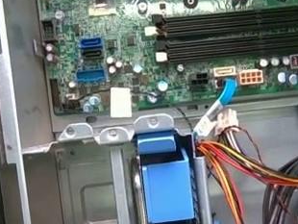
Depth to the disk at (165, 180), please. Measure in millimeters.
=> 168 mm.
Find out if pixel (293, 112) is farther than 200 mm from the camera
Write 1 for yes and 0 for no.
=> 1
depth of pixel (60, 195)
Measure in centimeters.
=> 32.1 cm.
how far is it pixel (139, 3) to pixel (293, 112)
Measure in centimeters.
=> 15.8 cm.
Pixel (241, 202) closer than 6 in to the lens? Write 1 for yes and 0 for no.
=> 0
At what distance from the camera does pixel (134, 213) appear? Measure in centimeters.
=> 17.3 cm.
